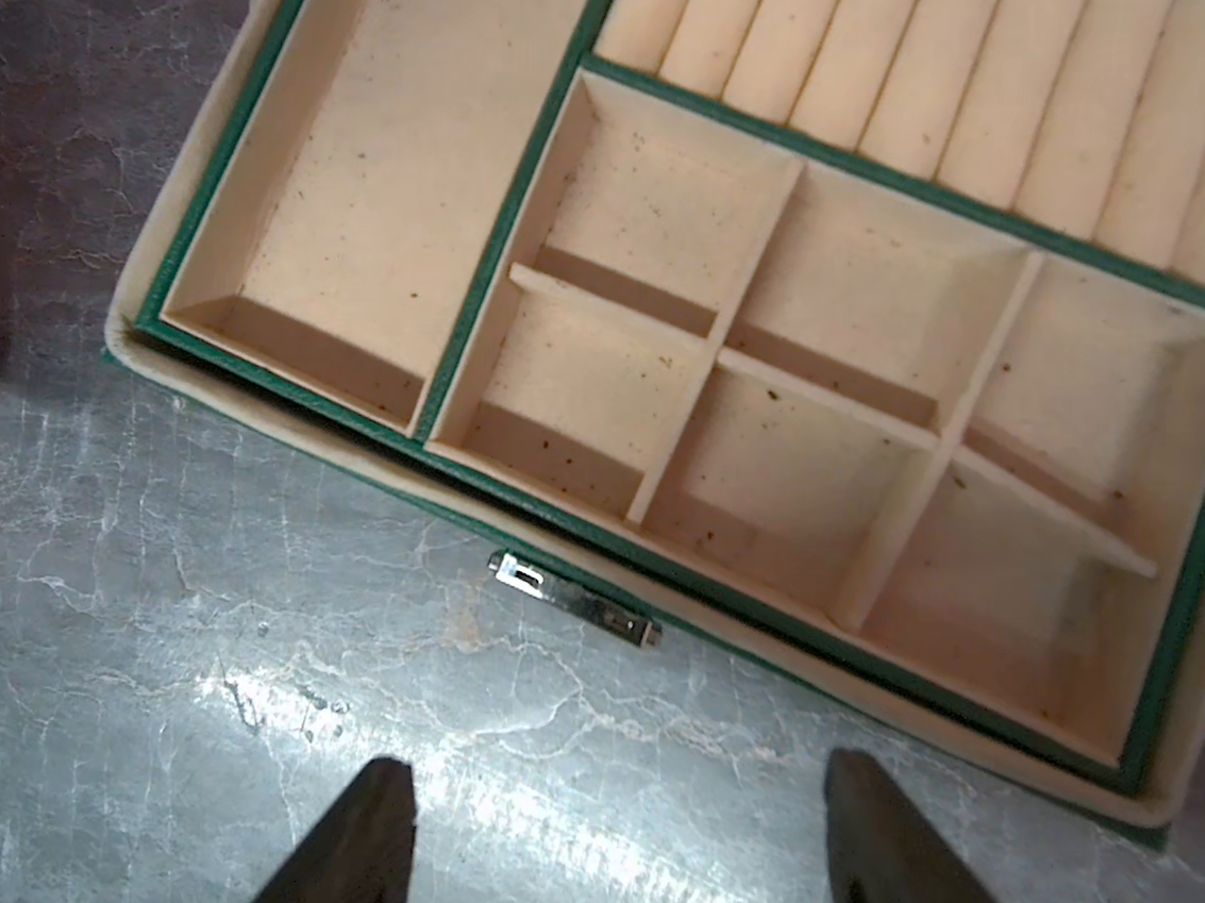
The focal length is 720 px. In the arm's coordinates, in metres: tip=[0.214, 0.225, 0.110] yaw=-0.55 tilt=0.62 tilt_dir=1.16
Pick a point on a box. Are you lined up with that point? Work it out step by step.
Box: pixel (880, 433)
Spot straight below the gripper: (650, 651)
Offset right in the picture ≈ 0.052 m
Offset up in the picture ≈ 0.051 m
Picture right, in the arm's axes = (cos(yaw), sin(yaw)) = (cos(-0.55), sin(-0.55)) = (0.853, -0.523)
Picture up, in the arm's axes = (-sin(yaw), cos(yaw)) = (0.523, 0.853)
Move = offset right × picture right + offset up × picture up = 0.052 × (0.853, -0.523) + 0.051 × (0.523, 0.853) = (0.071, 0.016) m
Target = tip + move = (0.214, 0.225) + (0.071, 0.016) = (0.285, 0.241) m
Distance to move = √(0.071² + 0.016²) = 0.073 m
Lined up (within 0.02 m)? 0.073 ≥ 0.02, so no
